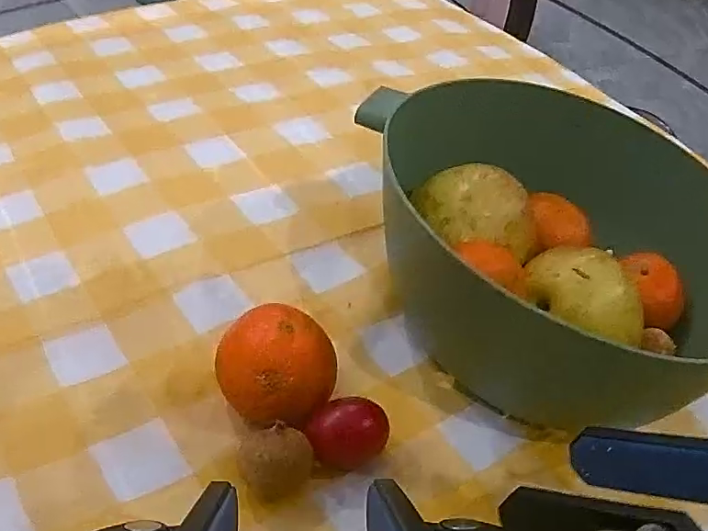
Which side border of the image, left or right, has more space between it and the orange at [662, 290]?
left
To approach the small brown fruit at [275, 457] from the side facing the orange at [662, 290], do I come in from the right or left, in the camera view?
right
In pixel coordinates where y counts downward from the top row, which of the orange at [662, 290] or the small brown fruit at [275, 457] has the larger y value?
the small brown fruit
